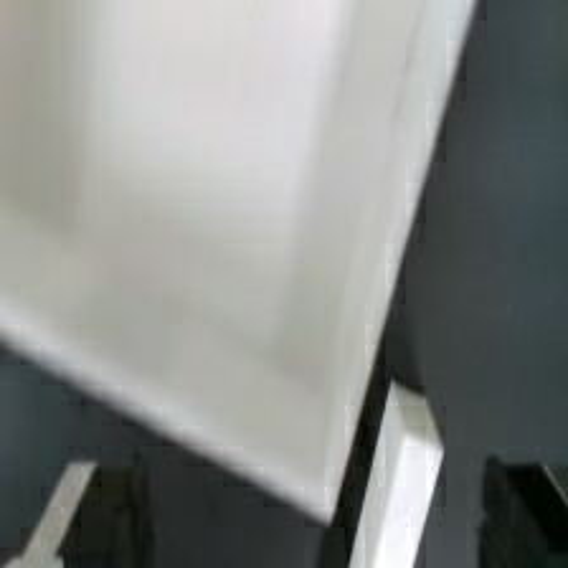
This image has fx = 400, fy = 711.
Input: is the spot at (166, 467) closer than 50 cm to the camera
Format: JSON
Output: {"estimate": true}
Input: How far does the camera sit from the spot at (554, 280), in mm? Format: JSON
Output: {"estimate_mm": 215}
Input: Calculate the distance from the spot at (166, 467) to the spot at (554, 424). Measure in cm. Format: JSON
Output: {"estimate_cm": 22.7}
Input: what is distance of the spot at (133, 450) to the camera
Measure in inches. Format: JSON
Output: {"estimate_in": 9.4}
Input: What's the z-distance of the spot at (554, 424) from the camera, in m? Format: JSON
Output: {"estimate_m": 0.231}
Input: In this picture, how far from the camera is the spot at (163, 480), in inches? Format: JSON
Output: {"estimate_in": 9.6}
